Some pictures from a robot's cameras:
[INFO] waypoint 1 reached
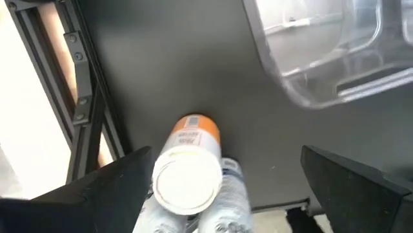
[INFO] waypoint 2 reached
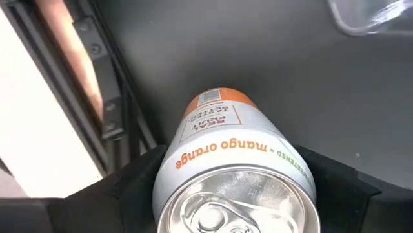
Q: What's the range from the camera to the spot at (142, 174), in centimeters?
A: I'd say 8.0 cm.
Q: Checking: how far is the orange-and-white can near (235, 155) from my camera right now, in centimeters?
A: 6.7 cm.
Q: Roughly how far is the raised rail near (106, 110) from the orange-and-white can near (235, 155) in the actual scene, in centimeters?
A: Estimated: 15.0 cm.
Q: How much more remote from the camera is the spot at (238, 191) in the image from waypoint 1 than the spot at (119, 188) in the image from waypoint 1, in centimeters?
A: I'd say 16.7 cm.
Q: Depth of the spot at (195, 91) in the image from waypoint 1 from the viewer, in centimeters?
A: The camera is 28.6 cm from the spot at (195, 91) in the image from waypoint 1.
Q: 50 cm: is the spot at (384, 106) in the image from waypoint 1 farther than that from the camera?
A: Nope.
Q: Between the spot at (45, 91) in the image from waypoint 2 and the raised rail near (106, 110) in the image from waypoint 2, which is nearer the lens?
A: The raised rail near (106, 110) in the image from waypoint 2.
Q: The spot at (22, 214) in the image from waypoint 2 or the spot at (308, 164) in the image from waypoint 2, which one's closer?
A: The spot at (22, 214) in the image from waypoint 2 is nearer.
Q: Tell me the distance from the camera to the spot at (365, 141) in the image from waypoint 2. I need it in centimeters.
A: It's 23.7 cm away.
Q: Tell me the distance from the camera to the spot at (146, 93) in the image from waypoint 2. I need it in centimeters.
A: Roughly 22.6 cm from the viewpoint.
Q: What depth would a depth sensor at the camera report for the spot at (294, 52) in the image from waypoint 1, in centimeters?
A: Roughly 26.4 cm.
